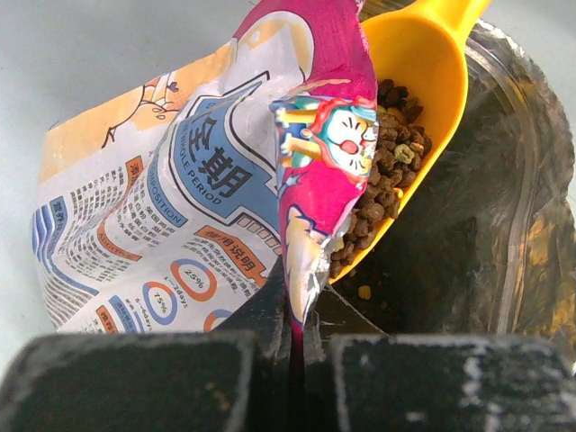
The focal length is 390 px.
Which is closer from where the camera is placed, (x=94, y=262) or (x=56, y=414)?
(x=56, y=414)

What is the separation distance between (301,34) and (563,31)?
35.5 centimetres

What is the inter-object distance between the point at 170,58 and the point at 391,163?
1.101 feet

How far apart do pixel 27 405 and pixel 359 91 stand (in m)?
0.10

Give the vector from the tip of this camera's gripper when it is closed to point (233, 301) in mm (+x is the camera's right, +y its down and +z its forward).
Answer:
(-28, 18, 16)

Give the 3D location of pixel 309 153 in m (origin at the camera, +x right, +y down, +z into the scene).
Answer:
(0.005, -0.016, 0.098)

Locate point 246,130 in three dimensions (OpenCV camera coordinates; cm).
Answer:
(-1.4, -2.9, 13.2)

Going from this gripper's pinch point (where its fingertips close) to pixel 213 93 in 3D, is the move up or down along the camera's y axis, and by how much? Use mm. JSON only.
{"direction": "up", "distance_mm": 70}

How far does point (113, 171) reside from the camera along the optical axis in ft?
0.66

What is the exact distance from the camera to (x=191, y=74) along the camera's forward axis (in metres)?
0.19

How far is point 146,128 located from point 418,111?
13.0cm

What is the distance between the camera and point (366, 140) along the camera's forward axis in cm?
10.3

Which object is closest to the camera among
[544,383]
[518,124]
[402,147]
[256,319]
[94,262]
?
[544,383]

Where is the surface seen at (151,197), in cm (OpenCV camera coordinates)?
(-5.7, -0.8, 16.5)

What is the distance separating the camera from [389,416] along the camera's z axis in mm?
30

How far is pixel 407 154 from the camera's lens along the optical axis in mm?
144

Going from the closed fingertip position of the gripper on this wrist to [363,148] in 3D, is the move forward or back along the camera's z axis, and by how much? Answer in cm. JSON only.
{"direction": "back", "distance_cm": 4.7}

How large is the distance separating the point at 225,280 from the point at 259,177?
0.171 feet

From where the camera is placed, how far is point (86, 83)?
41.1 cm

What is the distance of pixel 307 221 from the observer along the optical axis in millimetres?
91

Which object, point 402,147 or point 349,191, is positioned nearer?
point 349,191

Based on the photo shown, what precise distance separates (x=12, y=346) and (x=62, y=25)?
33.7 centimetres

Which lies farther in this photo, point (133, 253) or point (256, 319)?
point (133, 253)

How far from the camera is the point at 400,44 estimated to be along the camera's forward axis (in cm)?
14.8

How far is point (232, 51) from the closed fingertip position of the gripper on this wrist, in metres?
0.10

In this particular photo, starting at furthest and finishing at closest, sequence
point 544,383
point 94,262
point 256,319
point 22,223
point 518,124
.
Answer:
point 22,223, point 94,262, point 518,124, point 256,319, point 544,383

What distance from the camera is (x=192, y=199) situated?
0.506ft
